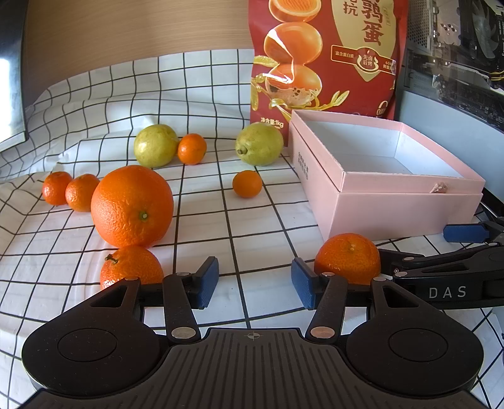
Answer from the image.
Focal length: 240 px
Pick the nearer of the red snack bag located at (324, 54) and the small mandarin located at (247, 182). small mandarin
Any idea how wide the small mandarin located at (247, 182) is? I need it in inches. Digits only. 1.2
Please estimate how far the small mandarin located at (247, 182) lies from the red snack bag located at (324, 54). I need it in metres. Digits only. 0.225
